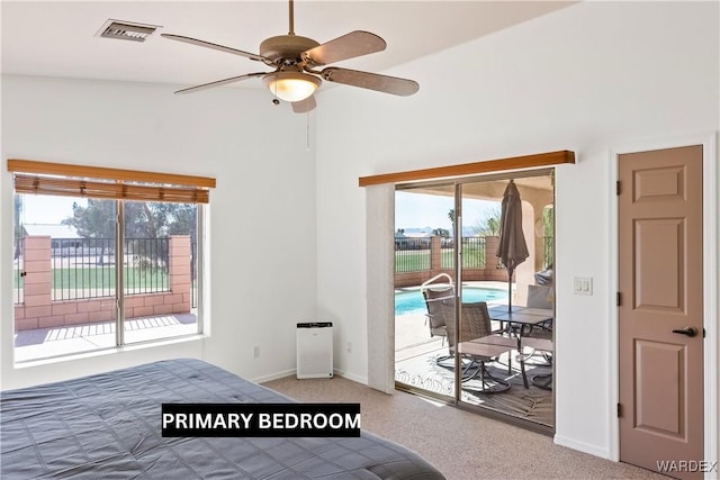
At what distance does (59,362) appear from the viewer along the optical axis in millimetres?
3646

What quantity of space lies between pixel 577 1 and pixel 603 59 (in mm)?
437

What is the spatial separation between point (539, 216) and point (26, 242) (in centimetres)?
393

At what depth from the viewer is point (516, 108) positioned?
141 inches

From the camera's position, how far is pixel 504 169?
3.55m

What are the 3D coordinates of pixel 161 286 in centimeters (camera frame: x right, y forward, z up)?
(-184, 435, -43)

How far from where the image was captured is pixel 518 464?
304cm

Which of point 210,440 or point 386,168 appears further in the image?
point 386,168

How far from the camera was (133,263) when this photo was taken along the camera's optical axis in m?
4.16

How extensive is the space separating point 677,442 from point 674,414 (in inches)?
6.5

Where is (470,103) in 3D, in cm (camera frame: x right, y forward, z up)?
(91, 386, 112)

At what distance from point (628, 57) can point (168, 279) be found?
13.4 feet

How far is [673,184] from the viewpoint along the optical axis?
286 cm

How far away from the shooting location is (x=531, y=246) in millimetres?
3639

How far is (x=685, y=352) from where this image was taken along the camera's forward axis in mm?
2818

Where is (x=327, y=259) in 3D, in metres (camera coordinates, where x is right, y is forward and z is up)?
(-0.35, 5.18, -0.21)

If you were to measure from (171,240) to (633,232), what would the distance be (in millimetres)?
3792

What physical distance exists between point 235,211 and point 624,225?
3364 mm

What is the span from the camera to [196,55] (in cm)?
342

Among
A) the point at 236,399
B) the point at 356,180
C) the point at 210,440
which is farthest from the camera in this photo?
the point at 356,180

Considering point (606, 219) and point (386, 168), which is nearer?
point (606, 219)

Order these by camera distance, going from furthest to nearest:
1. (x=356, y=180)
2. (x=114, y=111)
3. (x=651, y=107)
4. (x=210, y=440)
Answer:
1. (x=356, y=180)
2. (x=114, y=111)
3. (x=651, y=107)
4. (x=210, y=440)

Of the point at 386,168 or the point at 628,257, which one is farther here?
the point at 386,168
